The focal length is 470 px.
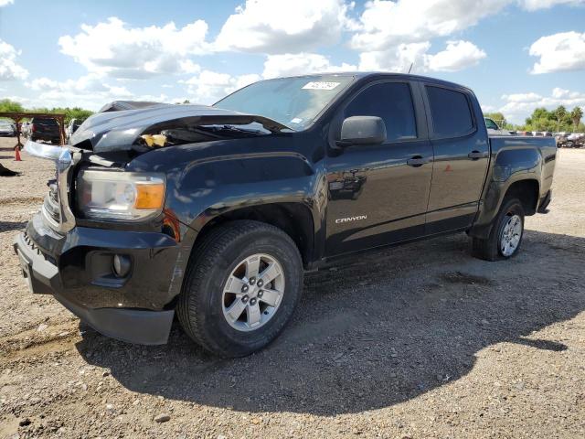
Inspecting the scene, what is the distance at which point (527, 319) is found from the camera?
3855mm

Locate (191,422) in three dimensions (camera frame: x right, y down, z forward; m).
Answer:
(-0.52, 1.04, 2.43)

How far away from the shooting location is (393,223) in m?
3.98

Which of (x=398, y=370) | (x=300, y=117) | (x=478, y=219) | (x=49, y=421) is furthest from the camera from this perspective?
(x=478, y=219)

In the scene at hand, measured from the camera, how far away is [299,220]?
10.8 feet

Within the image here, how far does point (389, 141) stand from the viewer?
386 centimetres

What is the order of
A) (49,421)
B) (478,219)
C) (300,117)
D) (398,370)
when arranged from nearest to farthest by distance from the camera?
(49,421) → (398,370) → (300,117) → (478,219)

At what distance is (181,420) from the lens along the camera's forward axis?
2.45 meters

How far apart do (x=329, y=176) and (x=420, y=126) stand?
1.27 meters

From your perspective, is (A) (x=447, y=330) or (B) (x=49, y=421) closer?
(B) (x=49, y=421)

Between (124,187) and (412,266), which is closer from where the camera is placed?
(124,187)

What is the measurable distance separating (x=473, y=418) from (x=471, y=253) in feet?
11.2

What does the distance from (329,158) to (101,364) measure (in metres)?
2.01

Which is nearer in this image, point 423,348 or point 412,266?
point 423,348

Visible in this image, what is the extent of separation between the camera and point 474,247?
5.52 meters

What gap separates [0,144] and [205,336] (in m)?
27.4

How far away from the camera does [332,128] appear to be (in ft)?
11.3

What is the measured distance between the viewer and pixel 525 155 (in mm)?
5273

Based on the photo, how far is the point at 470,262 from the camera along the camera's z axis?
5.40m

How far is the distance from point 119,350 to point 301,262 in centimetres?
132

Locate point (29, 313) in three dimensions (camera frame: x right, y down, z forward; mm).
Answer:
(-1981, 706, 3578)

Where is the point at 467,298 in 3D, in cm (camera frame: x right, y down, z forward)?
(158, 71, 427)

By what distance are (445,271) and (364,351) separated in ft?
7.21
